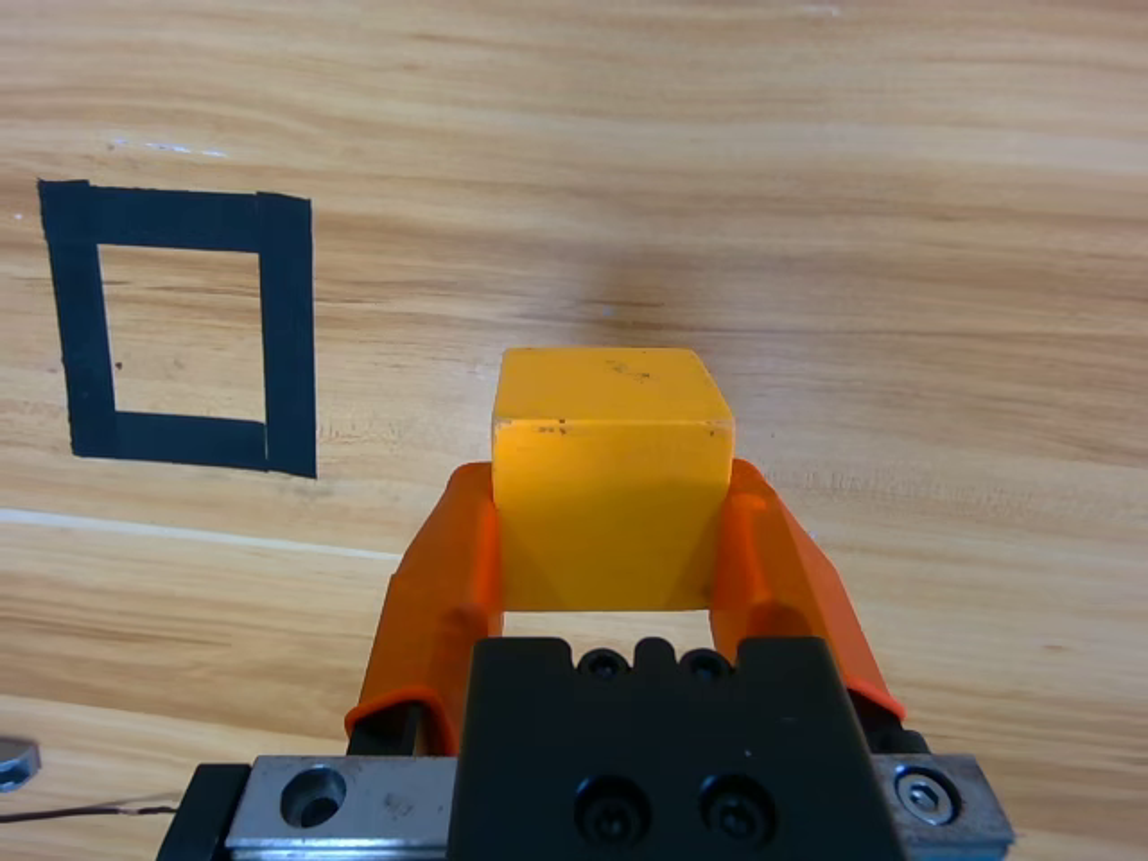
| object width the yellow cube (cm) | 4.1 |
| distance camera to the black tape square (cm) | 25.2 |
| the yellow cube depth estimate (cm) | 12.0 |
